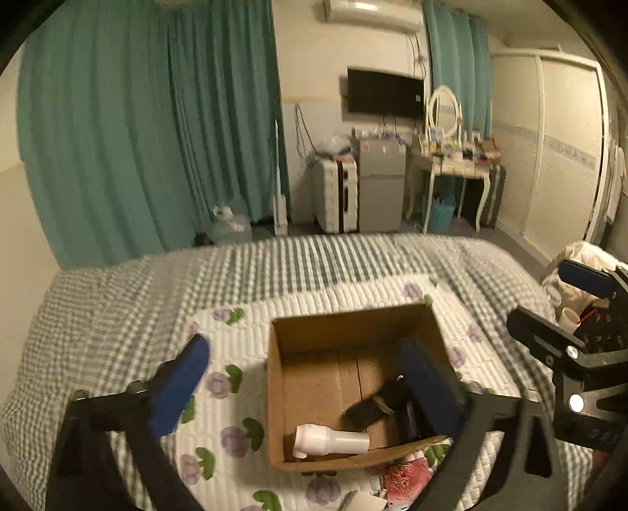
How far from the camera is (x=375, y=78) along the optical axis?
151.6 cm

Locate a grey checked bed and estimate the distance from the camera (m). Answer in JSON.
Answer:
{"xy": [118, 299], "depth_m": 0.445}

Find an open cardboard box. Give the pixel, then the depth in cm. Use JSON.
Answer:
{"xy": [345, 326], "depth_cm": 32.4}

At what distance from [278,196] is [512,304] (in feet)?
6.503

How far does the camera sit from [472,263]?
496 millimetres

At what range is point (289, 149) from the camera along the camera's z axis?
1922 mm

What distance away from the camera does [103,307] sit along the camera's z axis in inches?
17.30

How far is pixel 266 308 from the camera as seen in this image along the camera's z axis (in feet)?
1.478

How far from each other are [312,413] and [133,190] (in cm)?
143.8

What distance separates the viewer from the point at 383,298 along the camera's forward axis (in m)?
0.450

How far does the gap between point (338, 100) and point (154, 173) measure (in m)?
1.577

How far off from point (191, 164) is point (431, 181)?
2.085 m

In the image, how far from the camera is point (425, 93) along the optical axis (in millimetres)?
1604

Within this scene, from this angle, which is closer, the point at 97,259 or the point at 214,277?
the point at 214,277

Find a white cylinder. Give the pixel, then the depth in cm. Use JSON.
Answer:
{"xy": [332, 440], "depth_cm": 25.0}

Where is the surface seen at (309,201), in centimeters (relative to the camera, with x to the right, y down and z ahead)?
(4.0, -63.4, 219.5)

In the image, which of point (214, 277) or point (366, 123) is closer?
point (214, 277)

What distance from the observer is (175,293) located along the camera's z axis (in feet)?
1.533

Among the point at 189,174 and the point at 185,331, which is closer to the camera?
the point at 185,331

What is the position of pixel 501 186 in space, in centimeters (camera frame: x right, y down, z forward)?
(197.6, -83.3, 173.3)
